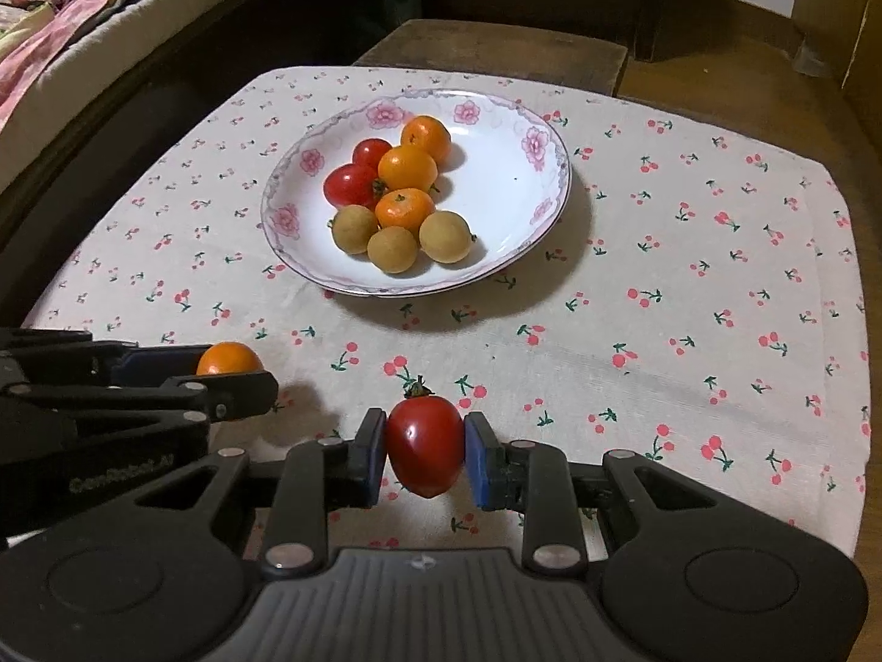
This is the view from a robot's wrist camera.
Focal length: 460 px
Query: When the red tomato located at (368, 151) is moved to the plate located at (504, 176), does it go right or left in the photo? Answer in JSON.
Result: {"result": "right"}
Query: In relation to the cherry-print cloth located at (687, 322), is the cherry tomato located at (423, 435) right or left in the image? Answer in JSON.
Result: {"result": "left"}
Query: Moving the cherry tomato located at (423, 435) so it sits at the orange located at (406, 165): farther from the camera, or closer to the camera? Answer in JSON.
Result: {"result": "farther"}
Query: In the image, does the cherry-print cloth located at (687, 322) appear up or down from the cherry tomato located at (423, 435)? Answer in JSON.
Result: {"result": "up"}
